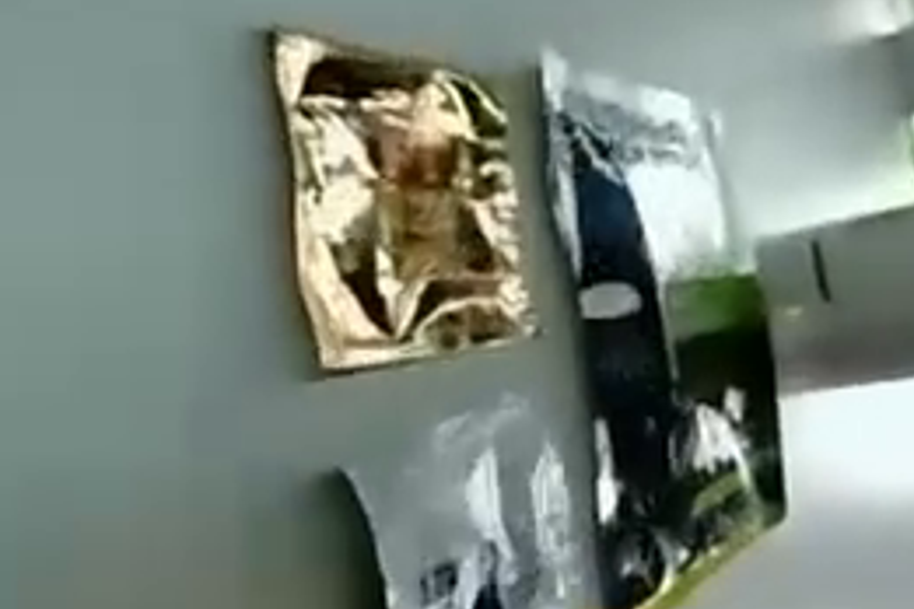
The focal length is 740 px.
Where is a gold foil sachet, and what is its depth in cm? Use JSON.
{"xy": [390, 194], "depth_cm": 14.0}
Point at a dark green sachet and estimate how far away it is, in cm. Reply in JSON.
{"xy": [660, 369], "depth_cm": 20.0}
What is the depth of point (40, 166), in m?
0.092
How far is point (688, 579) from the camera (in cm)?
20.2
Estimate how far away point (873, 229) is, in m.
0.225
